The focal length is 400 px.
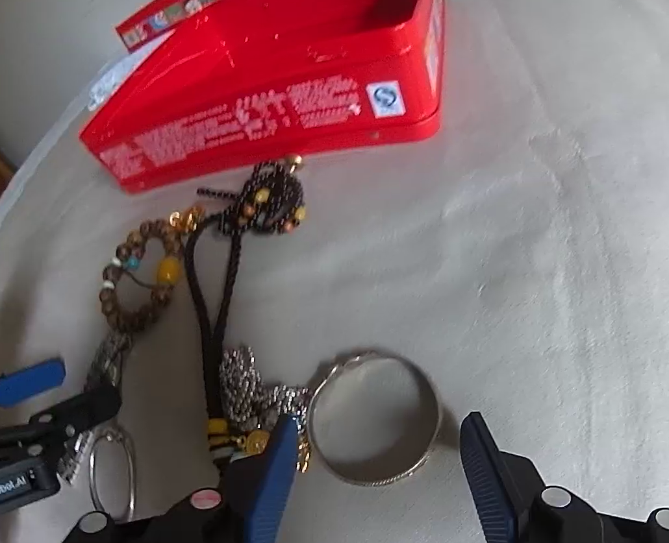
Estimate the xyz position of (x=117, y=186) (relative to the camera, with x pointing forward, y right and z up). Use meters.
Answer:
(0.313, -0.194, 0.080)

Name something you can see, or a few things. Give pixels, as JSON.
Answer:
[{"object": "tangled silver chain", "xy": [243, 384]}, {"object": "wide silver bangle", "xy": [379, 477]}]

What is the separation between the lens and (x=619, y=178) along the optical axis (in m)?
0.149

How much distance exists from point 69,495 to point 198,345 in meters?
0.127

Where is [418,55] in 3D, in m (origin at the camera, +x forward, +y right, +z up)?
(0.166, 0.036, 0.103)

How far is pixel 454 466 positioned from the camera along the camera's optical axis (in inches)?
4.52

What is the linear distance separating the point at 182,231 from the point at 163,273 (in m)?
0.031

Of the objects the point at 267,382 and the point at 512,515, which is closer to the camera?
the point at 512,515

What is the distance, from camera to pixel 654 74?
180 mm

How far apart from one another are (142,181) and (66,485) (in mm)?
214

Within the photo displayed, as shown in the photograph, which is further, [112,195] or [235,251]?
[112,195]

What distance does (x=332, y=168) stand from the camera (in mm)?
212

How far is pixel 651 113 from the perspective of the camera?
0.536 ft

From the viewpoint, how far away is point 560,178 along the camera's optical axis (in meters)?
0.160

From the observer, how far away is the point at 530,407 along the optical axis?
11.6 centimetres

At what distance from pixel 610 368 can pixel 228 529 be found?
0.128m

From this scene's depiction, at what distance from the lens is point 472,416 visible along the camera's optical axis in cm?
10.6

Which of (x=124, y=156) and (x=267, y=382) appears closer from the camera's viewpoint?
(x=267, y=382)
